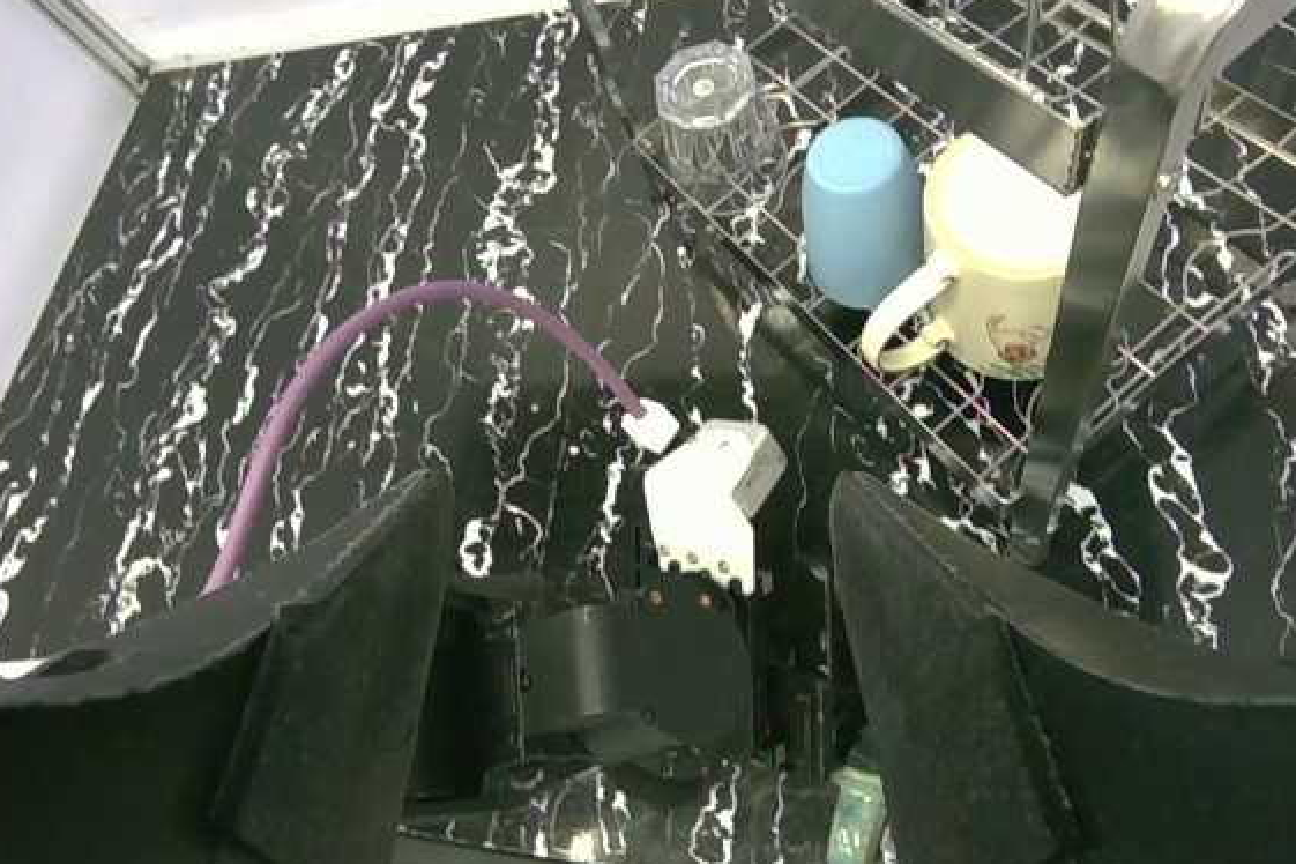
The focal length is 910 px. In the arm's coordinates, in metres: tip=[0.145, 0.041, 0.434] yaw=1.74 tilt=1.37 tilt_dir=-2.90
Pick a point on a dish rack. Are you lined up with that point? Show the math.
Dish rack: pixel (1110, 107)
Where the gripper would land if lowered straight down: (874, 739)
Gap right in the image ≈ 0.101 m
Gap up in the image ≈ 0.103 m
Image right, in the arm's axes = (cos(yaw), sin(yaw)) = (cos(1.74), sin(1.74)) = (-0.168, 0.986)
Image up, in the arm's axes = (-sin(yaw), cos(yaw)) = (-0.986, -0.168)
Move = gap right * image right + gap up * image up = 0.101 * (-0.168, 0.986) + 0.103 * (-0.986, -0.168) = (-0.119, 0.082) m
Target = tip + move = (0.145, 0.041) + (-0.119, 0.082) = (0.026, 0.123) m
Length of the move = sqrt((-0.119)^2 + 0.082^2) = 0.145 m
Lined up (within 0.02 m)? 0.145 >= 0.02, so no
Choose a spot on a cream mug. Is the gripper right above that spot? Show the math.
Cream mug: pixel (996, 227)
Where the gripper would land if lowered straight down: (874, 739)
Gap right in the image ≈ 0.099 m
Gap up in the image ≈ 0.215 m
Image right, in the arm's axes = (cos(yaw), sin(yaw)) = (cos(1.74), sin(1.74)) = (-0.168, 0.986)
Image up, in the arm's axes = (-sin(yaw), cos(yaw)) = (-0.986, -0.168)
Move = gap right * image right + gap up * image up = 0.099 * (-0.168, 0.986) + 0.215 * (-0.986, -0.168) = (-0.229, 0.061) m
Target = tip + move = (0.145, 0.041) + (-0.229, 0.061) = (-0.084, 0.102) m
Length of the move = sqrt((-0.229)^2 + 0.061^2) = 0.237 m
Lined up (within 0.02 m)? 0.237 >= 0.02, so no
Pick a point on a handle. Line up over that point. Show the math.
Handle: pixel (934, 278)
Where the gripper would land if lowered straight down: (874, 739)
Gap right in the image ≈ 0.066 m
Gap up in the image ≈ 0.203 m
Image right, in the arm's axes = (cos(yaw), sin(yaw)) = (cos(1.74), sin(1.74)) = (-0.168, 0.986)
Image up, in the arm's axes = (-sin(yaw), cos(yaw)) = (-0.986, -0.168)
Move = gap right * image right + gap up * image up = 0.066 * (-0.168, 0.986) + 0.203 * (-0.986, -0.168) = (-0.211, 0.031) m
Target = tip + move = (0.145, 0.041) + (-0.211, 0.031) = (-0.066, 0.072) m
Length of the move = sqrt((-0.211)^2 + 0.031^2) = 0.213 m
Lined up to begin with (within 0.02 m)? 0.213 >= 0.02, so no
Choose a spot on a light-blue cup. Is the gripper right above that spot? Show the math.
Light-blue cup: pixel (862, 185)
Where the gripper would land if lowered straight down: (874, 739)
Gap right in the image ≈ 0.039 m
Gap up in the image ≈ 0.261 m
Image right, in the arm's axes = (cos(yaw), sin(yaw)) = (cos(1.74), sin(1.74)) = (-0.168, 0.986)
Image up, in the arm's axes = (-sin(yaw), cos(yaw)) = (-0.986, -0.168)
Move = gap right * image right + gap up * image up = 0.039 * (-0.168, 0.986) + 0.261 * (-0.986, -0.168) = (-0.264, -0.005) m
Target = tip + move = (0.145, 0.041) + (-0.264, -0.005) = (-0.119, 0.036) m
Length of the move = sqrt((-0.264)^2 + (-0.005)^2) = 0.264 m
Lined up (within 0.02 m)? 0.264 >= 0.02, so no
